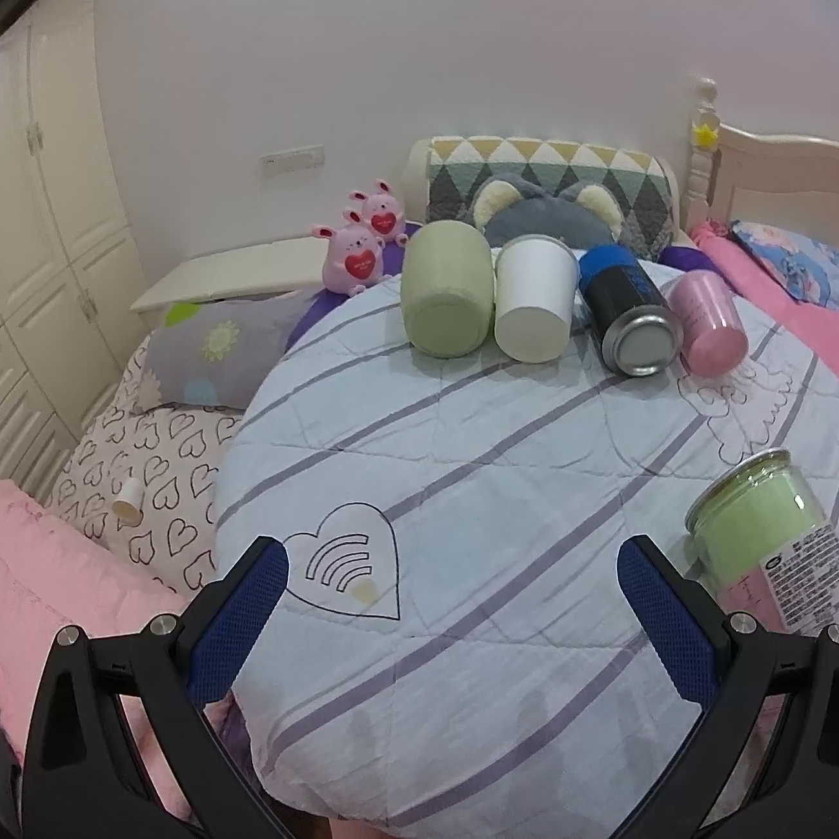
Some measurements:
- Who's farther from the camera here, the grey plush or the pink cup at pixel (708, 323)?
= grey plush
- Not the length, the width: how wide is the green cup at pixel (446, 301), in millimeters?
= 67
- Can you tell how far the diamond-pattern pillow is from the camera, in millimeters?
= 833
- Along the viewing direction, how far away is the white paper cup at pixel (534, 301), in millimeters?
= 249
